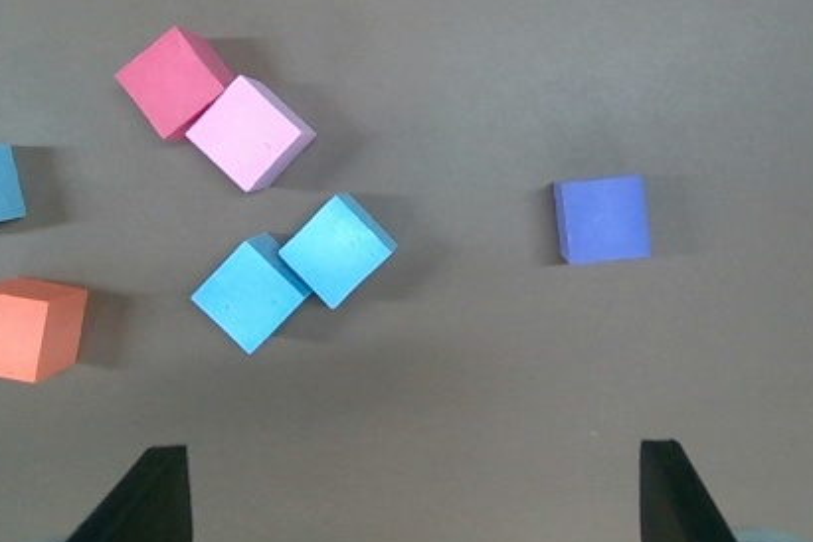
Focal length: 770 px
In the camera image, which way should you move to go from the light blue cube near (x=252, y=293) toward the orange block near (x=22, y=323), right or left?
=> left
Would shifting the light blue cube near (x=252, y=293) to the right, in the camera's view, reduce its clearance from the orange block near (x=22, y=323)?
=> no
